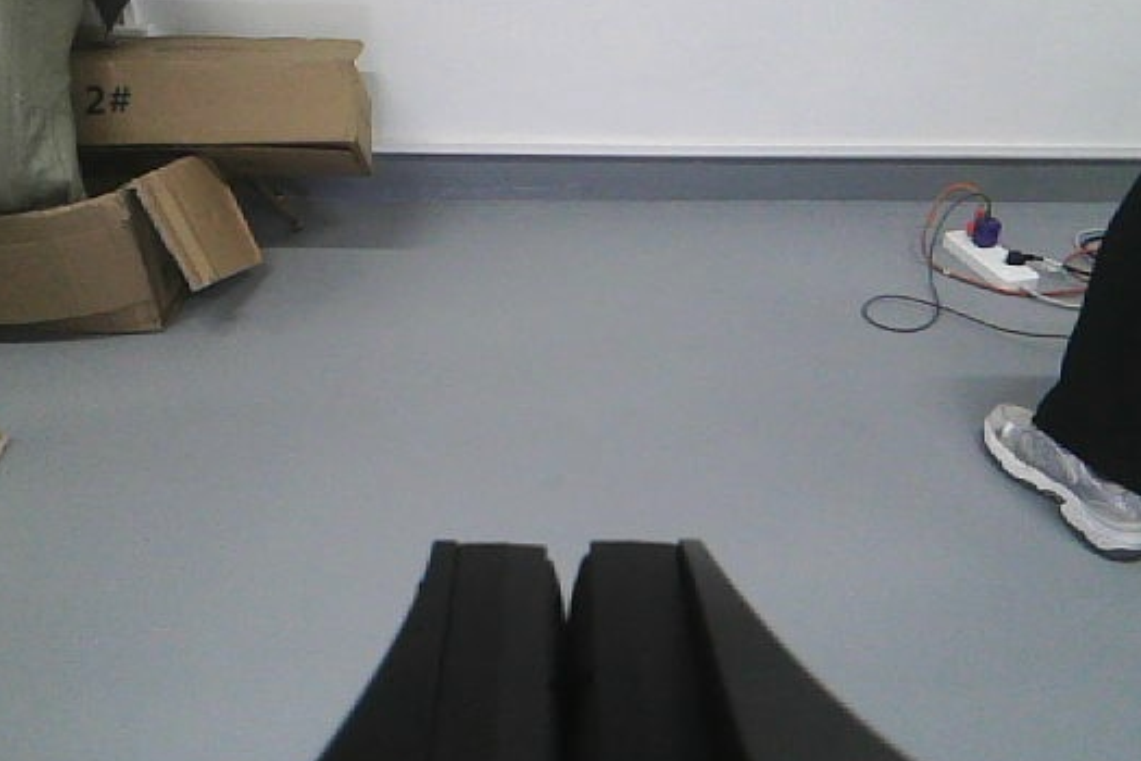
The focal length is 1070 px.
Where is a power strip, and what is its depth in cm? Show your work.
Position in the image: (989, 266)
Opposite edges: (948, 233), (1033, 290)
Size in pixels = sqrt((1033 - 948)**2 + (290 - 233)**2) = 102 px
Actual size ~ 21.0 cm
Depth = focal length * actual size / size in pixels = 1070 * 21.0 / 102 = 220.3 cm
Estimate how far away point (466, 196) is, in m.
2.404
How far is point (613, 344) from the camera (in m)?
1.903
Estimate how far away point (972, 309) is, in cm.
203.4
